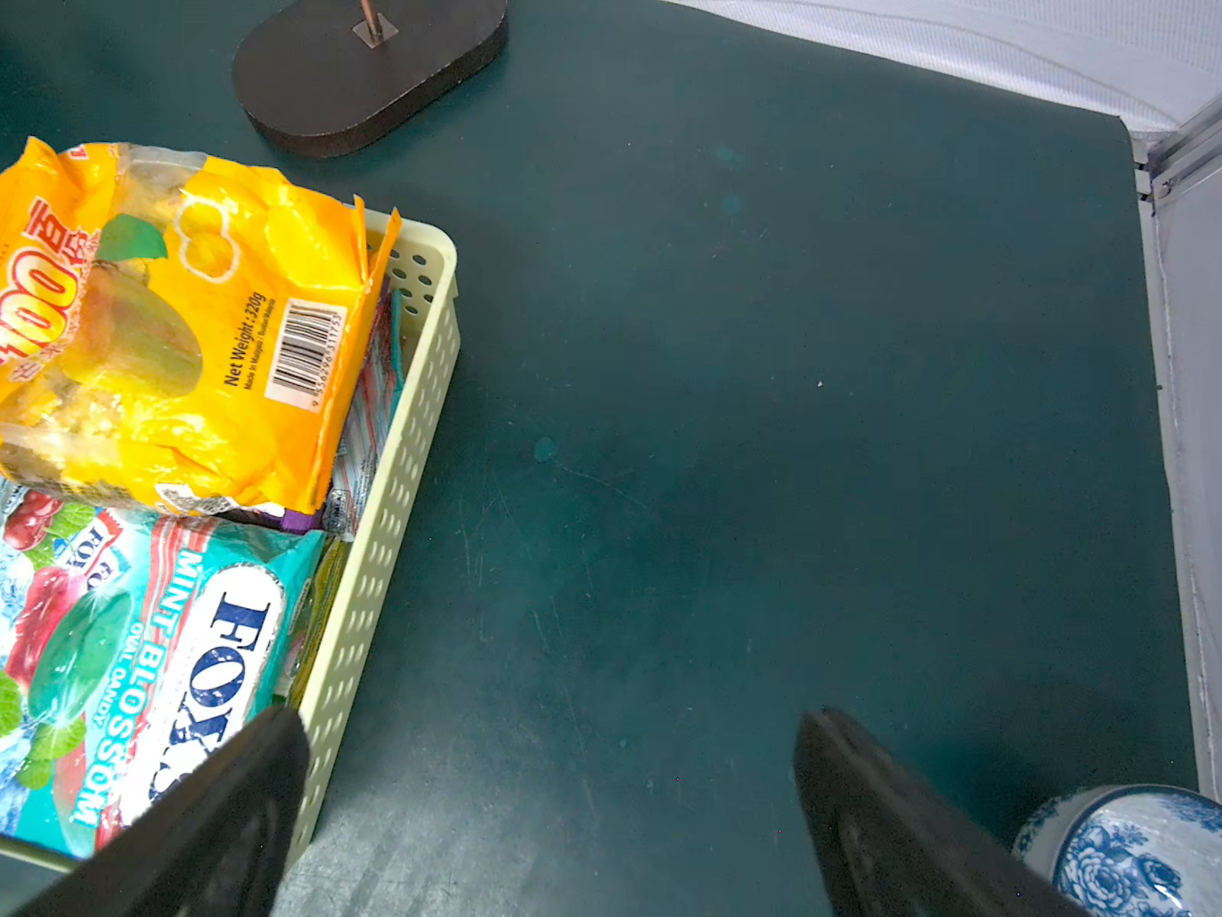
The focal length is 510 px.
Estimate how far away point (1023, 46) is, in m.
0.389
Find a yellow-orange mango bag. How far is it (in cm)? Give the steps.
Pixel: (137, 335)
Opposite edges: (89, 501), (186, 153)
Size in the image = √((186 − 89)² + (501 − 153)²) = 361 px
Actual size ≈ 14.1 cm
Distance from the camera = focal length × actual size ÷ size in the image = 510 × 14.1 ÷ 361 = 19.9 cm
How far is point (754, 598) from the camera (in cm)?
29.6
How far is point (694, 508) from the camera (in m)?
0.310
